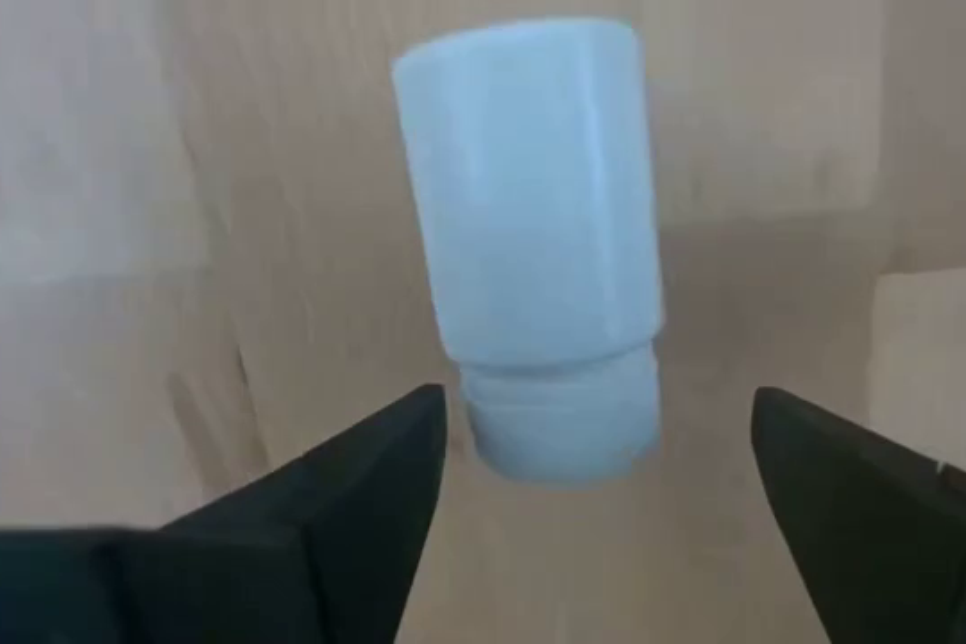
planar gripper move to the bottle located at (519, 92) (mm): left 14, up 57
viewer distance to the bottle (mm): 82
